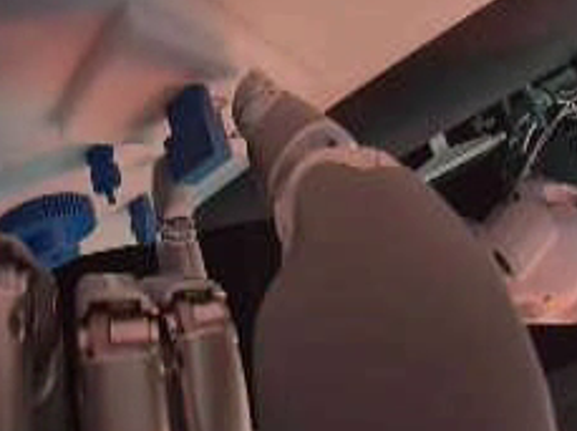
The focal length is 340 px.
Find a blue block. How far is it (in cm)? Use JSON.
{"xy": [195, 147], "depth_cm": 11.7}
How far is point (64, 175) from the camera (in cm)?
14.7
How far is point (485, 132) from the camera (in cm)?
126.2
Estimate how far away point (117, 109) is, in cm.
11.1
